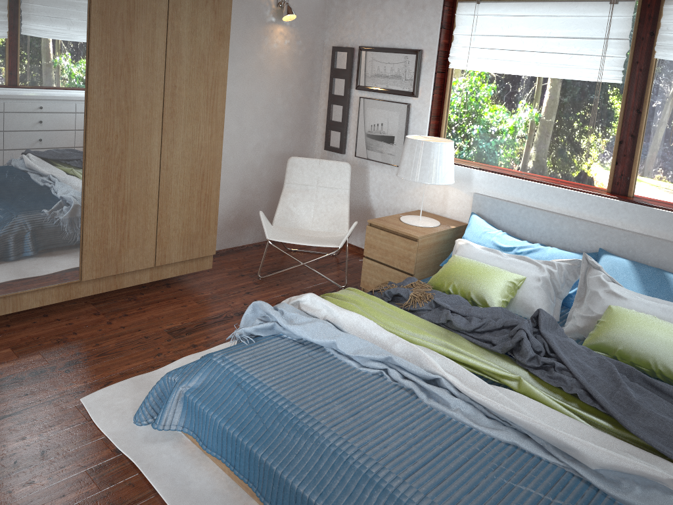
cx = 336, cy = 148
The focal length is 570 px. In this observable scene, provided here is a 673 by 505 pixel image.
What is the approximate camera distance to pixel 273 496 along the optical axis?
1.88m

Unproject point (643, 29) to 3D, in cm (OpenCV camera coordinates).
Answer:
(182, -70, 339)

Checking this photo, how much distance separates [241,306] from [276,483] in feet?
5.76

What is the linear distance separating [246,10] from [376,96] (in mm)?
1223

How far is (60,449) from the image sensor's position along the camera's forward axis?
7.15 ft

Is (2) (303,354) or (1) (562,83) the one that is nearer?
(2) (303,354)

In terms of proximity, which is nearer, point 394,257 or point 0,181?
point 0,181

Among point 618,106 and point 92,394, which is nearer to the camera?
point 92,394

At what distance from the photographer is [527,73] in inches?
152

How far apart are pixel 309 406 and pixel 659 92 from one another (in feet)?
8.77

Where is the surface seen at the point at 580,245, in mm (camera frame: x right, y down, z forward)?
(1501, 597, 3525)

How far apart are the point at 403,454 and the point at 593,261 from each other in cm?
173

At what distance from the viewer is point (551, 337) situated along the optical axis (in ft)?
8.02

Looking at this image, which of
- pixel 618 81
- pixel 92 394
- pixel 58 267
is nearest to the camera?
pixel 92 394

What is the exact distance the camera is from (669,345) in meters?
2.52

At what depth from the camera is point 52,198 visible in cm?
299

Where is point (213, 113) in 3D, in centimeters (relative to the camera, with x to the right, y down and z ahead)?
(-78, -22, 361)

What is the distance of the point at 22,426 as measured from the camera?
229cm

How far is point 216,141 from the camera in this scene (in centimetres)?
366

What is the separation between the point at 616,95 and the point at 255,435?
2.84m

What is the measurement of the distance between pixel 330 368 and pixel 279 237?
66.5 inches

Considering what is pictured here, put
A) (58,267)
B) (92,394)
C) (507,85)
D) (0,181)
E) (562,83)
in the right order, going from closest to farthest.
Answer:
(92,394) → (0,181) → (58,267) → (562,83) → (507,85)

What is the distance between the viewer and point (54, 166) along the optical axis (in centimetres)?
297
